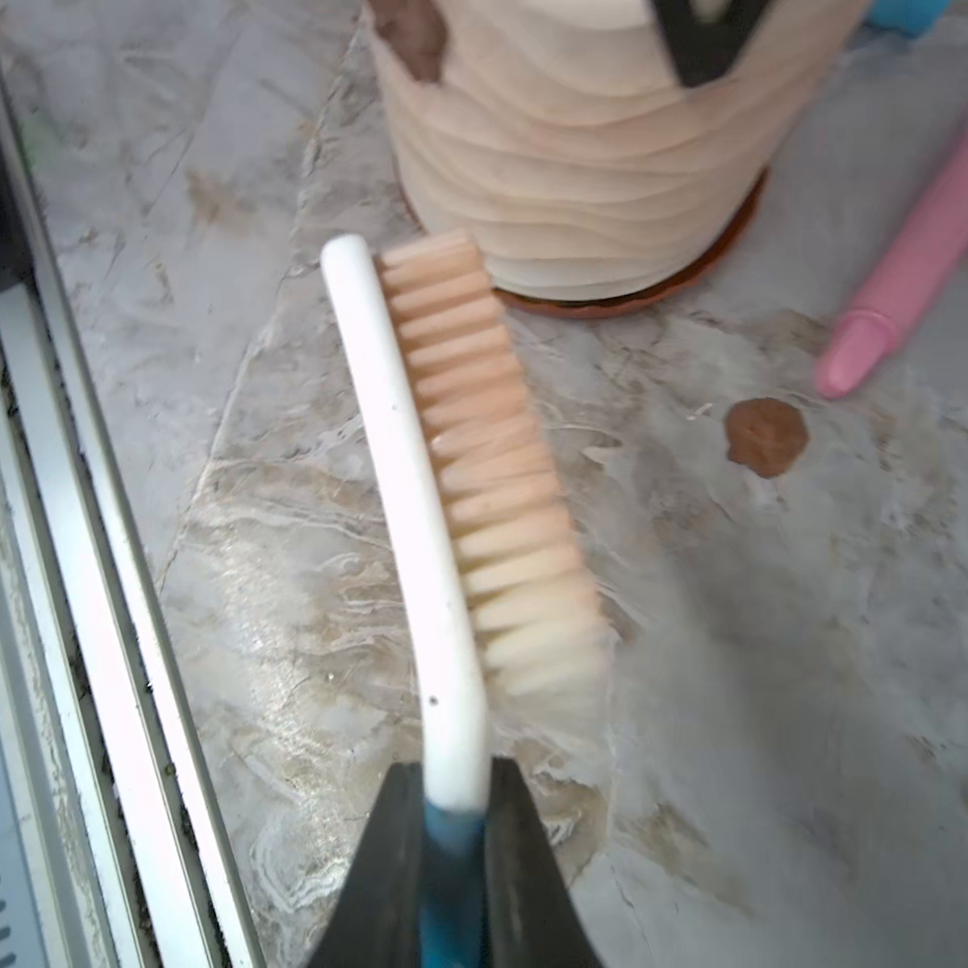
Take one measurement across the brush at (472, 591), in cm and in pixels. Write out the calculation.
Actual span ≈ 3.2 cm
Opposite edges: (403, 601), (590, 574)
Span in the image = √((590 - 403)² + (601 - 574)²) = 189 px
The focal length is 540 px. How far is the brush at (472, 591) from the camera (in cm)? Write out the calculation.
Depth = focal length · actual span / span in the image = 540 · 3.2 / 189 = 9.1 cm
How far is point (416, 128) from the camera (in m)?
0.226
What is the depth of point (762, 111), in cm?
18.8
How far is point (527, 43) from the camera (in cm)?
16.0
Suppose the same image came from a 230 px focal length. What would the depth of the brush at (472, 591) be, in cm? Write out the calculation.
Depth = focal length · actual span / span in the image = 230 · 3.2 / 189 = 3.9 cm
